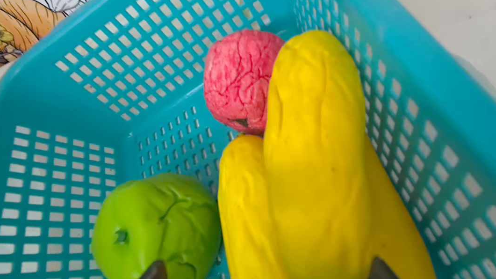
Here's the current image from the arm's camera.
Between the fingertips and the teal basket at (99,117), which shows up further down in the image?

The fingertips

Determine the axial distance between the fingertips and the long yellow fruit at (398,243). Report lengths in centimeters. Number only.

2.9

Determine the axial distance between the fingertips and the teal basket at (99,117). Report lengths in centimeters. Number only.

18.9

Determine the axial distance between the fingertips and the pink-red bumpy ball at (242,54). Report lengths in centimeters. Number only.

13.6

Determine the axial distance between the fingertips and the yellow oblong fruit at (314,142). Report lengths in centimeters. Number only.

3.7

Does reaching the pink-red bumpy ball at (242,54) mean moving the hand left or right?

left

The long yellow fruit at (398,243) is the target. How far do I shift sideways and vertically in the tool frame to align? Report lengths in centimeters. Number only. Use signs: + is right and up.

(5.4, -2.2)

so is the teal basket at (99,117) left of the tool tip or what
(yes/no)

Yes

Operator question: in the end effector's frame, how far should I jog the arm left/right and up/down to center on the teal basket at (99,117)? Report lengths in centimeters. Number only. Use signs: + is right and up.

(-15.8, -6.1)

